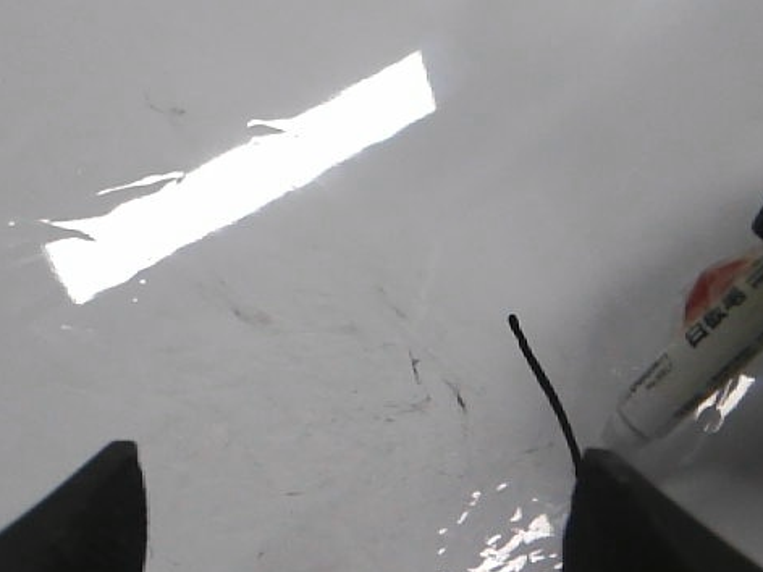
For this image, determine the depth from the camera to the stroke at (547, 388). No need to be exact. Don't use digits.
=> Twenty-four centimetres
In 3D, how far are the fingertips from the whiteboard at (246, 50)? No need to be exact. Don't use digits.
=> Eighteen centimetres
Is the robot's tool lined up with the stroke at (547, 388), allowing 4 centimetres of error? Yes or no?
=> No
